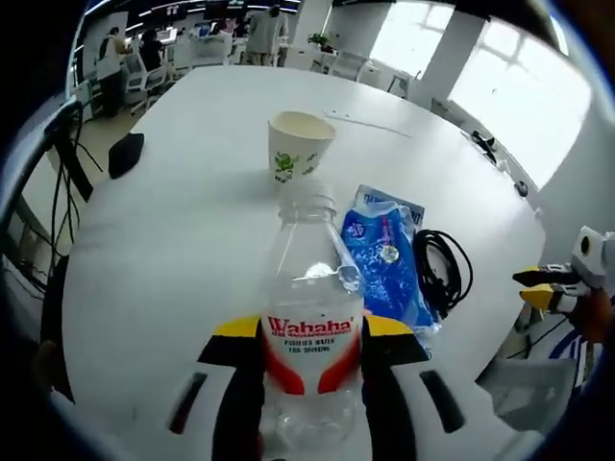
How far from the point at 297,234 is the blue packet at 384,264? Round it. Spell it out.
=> twelve centimetres
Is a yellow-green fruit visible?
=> no
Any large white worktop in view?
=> yes
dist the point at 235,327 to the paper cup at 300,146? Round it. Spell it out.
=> seventeen centimetres
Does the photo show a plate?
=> no
